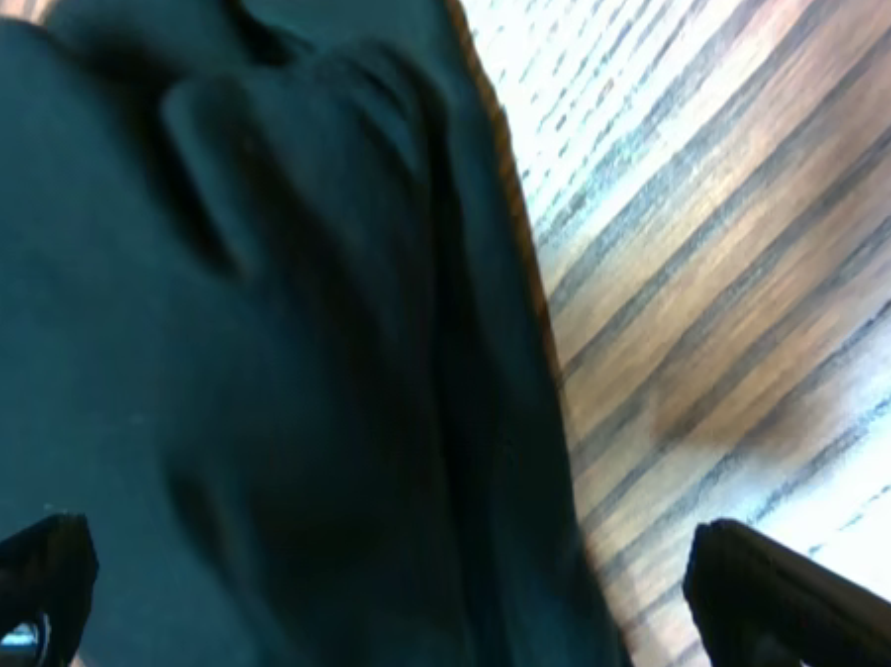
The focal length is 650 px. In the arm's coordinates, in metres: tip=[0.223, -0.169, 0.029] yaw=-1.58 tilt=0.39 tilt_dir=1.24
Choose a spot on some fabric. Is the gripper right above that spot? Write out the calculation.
Fabric: pixel (244, 280)
Where the gripper would land: (447, 457)
Error right in the picture ≈ -0.032 m
Error up in the picture ≈ 0.035 m
Picture right, in the arm's axes = (cos(yaw), sin(yaw)) = (cos(-1.58), sin(-1.58)) = (-0.009, -1.000)
Picture up, in the arm's axes = (-sin(yaw), cos(yaw)) = (1.000, -0.009)
Move = error right × picture right + error up × picture up = -0.032 × (-0.009, -1.000) + 0.035 × (1.000, -0.009) = (0.035, 0.032) m
Target = tip + move = (0.223, -0.169) + (0.035, 0.032) = (0.258, -0.137) m
Distance to move = √(0.035² + 0.032²) = 0.047 m
Lined up (within 0.02 m)? 0.047 ≥ 0.02, so no
